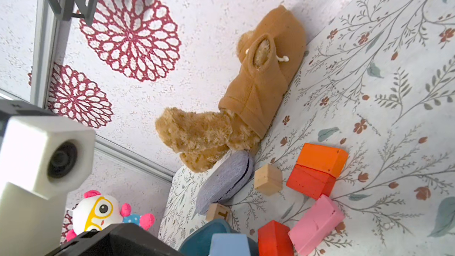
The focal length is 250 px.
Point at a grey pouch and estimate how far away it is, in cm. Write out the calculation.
Location: (233, 175)
Endpoints: (213, 173), (234, 194)
Apparent size = √((234 − 213)² + (194 − 173)²) = 30 px
Physical size ≈ 5.4 cm
Distance = focal length × physical size ÷ apparent size = 250 × 5.4 ÷ 30 = 45.0 cm
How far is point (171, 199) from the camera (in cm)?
75.1
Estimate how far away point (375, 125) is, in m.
0.27
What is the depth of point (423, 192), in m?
0.21
